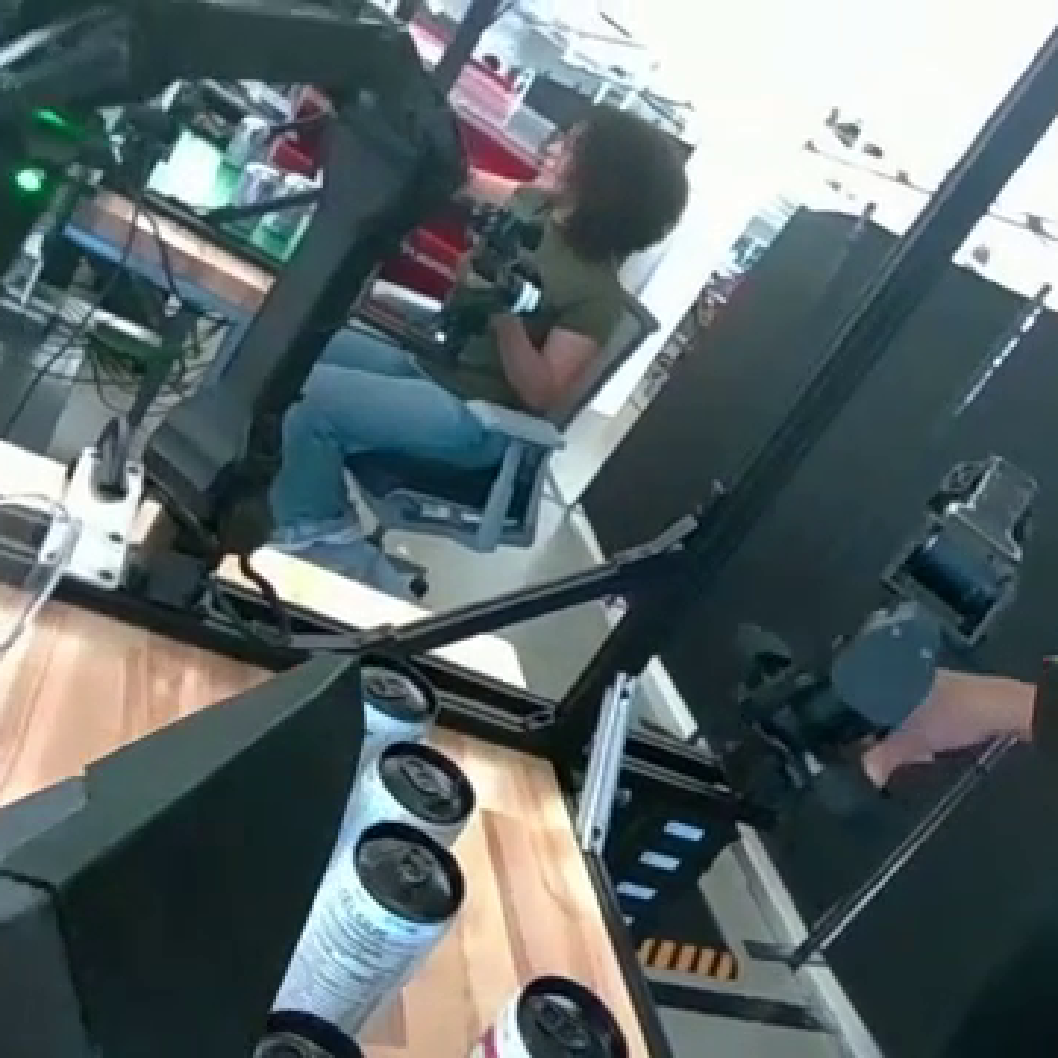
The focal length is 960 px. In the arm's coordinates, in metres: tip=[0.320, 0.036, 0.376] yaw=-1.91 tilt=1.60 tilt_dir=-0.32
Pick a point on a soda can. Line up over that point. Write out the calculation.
Soda can: pixel (415, 792)
Where the gripper would land: below the image
Gap right in the image ~ 0.013 m
Gap up in the image ~ 0.305 m
Image right, in the arm's axes = (cos(yaw), sin(yaw)) = (cos(-1.91), sin(-1.91)) = (-0.333, -0.943)
Image up, in the arm's axes = (-sin(yaw), cos(yaw)) = (0.943, -0.333)
Move = gap right * image right + gap up * image up = 0.013 * (-0.333, -0.943) + 0.305 * (0.943, -0.333) = (0.283, -0.114) m
Target = tip + move = (0.320, 0.036) + (0.283, -0.114) = (0.603, -0.078) m
Distance to move = sqrt(0.283**2 + (-0.114)**2) = 0.305 m
Already lined up (within 0.02 m)? 0.305 >= 0.02, so no
